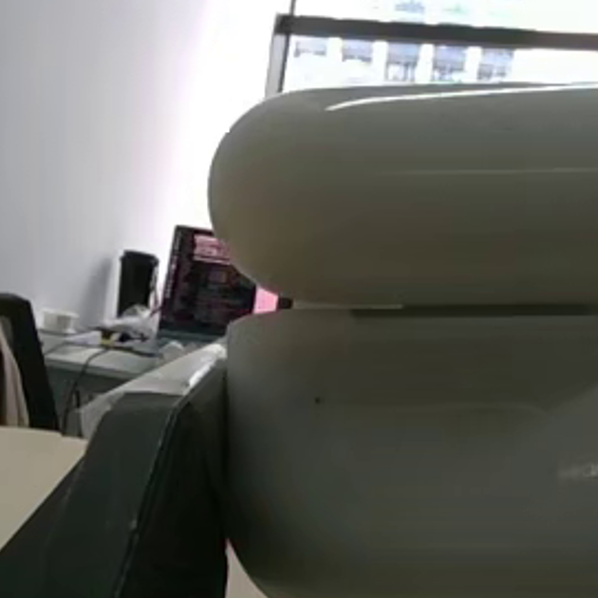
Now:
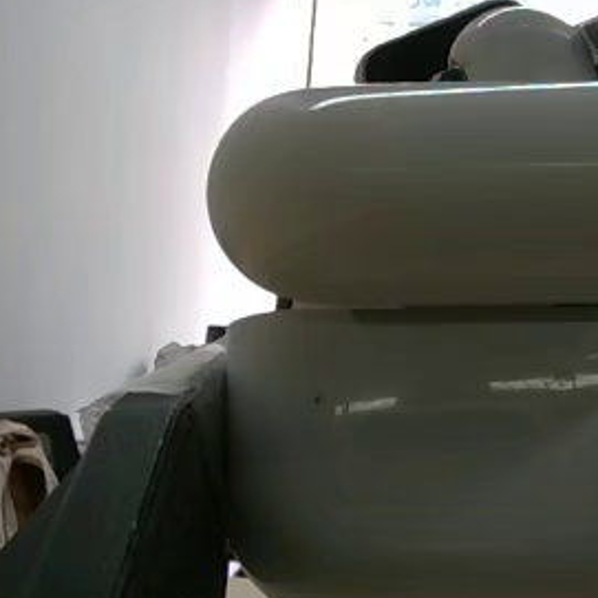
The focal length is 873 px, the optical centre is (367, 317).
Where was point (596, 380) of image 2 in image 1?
moved
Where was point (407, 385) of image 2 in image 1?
moved
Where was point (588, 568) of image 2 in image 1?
on the gripper
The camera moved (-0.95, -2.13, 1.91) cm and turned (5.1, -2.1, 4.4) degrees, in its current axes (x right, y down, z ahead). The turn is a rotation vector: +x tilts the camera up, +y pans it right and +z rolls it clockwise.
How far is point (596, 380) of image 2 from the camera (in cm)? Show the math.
Match in image 1: it moved, so can't triangulate
Depth ≈ 8.6 cm
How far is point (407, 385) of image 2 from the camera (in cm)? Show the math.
Match in image 1: it moved, so can't triangulate
Depth ≈ 8.7 cm
